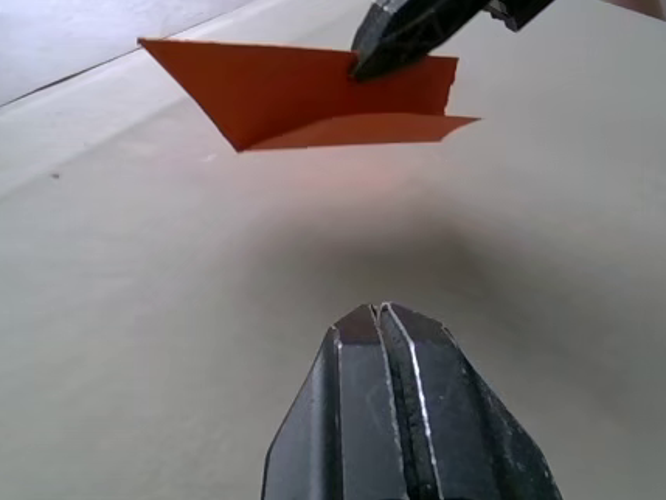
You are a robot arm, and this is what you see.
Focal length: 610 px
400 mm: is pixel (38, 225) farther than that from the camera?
no

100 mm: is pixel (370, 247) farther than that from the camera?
yes

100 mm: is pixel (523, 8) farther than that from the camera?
yes

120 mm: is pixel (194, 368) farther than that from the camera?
yes

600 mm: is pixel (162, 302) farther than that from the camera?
no

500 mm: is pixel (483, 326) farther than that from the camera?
no

